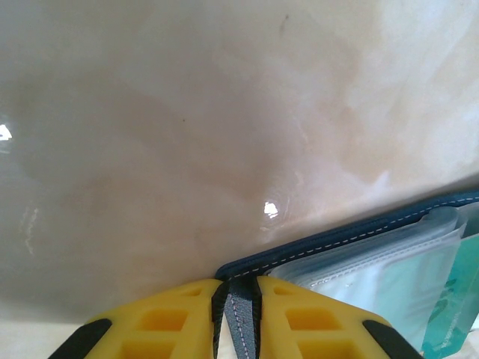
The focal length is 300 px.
Q: For alignment with the card holder located at column 338, row 238, would you move the gripper left or right?
A: Looks like right.
Q: Checking: how far is the card holder located at column 338, row 238 from my camera right now?
A: Maybe 9.2 centimetres.
